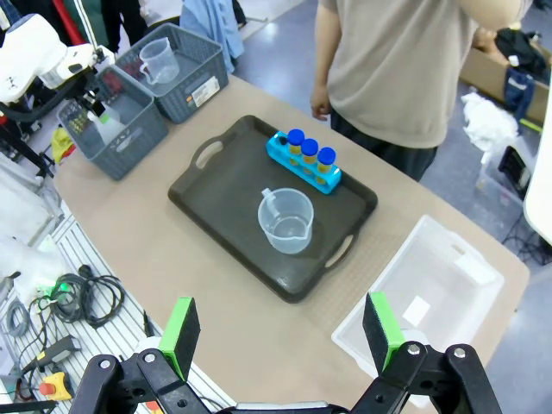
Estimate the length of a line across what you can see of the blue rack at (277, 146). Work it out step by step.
Actual size ≈ 17.4 cm
Edges: (270, 139), (336, 184)
Size in the image = √((336 − 270)² + (184 − 139)²) = 80 px
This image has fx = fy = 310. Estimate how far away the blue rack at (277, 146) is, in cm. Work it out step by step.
Distance = focal length × actual size ÷ size in the image = 310 × 17.4 ÷ 80 = 67.4 cm
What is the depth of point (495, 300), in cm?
52.7
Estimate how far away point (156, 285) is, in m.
0.635
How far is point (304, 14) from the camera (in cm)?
240.1
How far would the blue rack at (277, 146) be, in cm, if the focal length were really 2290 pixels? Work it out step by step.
Distance = focal length × actual size ÷ size in the image = 2290 × 17.4 ÷ 80 = 498.1 cm
